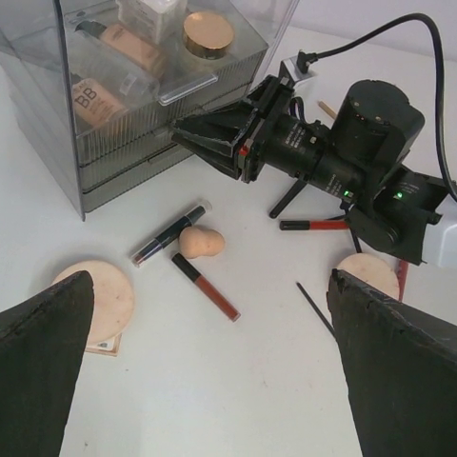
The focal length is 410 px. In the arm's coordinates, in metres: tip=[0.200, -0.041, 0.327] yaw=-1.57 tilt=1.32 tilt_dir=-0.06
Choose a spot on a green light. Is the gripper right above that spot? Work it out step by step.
Green light: pixel (398, 195)
Going straight down, the gripper lands at: (144, 371)
Error right in the picture ≈ 0.196 m
Error up in the picture ≈ 0.129 m
Picture right, in the arm's axes = (cos(yaw), sin(yaw)) = (cos(-1.57), sin(-1.57)) = (0.001, -1.000)
Picture up, in the arm's axes = (-sin(yaw), cos(yaw)) = (1.000, 0.001)
Move = error right × picture right + error up × picture up = 0.196 × (0.001, -1.000) + 0.129 × (1.000, 0.001) = (0.129, -0.196) m
Goal = tip + move = (0.200, -0.041) + (0.129, -0.196) = (0.329, -0.237) m
Distance to move = √(0.129² + (-0.196)²) = 0.235 m
Lined up (within 0.02 m)? 0.235 ≥ 0.02, so no
